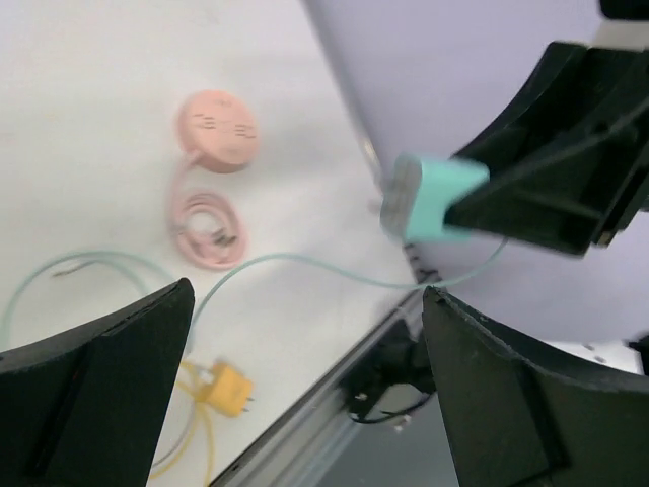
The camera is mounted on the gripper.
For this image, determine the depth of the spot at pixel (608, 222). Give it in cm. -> Around 20.7 centimetres.
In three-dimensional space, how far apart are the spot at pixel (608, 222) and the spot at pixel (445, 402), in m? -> Around 0.155 metres.
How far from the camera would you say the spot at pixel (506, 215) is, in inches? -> Around 7.9 inches.
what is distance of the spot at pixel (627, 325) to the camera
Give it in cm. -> Around 67.1 centimetres.
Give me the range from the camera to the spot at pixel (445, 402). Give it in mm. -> Around 121 millimetres.
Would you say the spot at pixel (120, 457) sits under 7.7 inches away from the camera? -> Yes.
